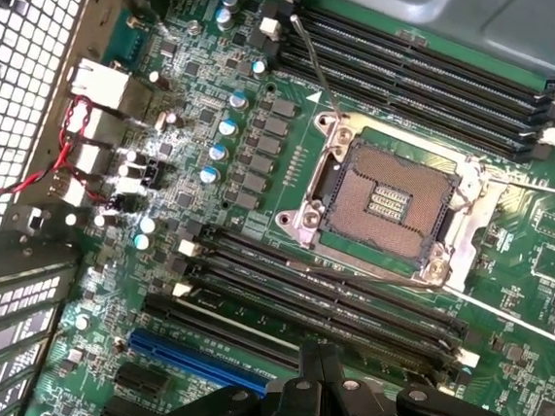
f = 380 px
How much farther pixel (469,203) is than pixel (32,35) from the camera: 41 mm.
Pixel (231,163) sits 205 mm from the camera.
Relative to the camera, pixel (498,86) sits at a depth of 191 mm.
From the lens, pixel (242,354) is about 207 mm away.
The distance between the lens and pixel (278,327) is 193 mm.
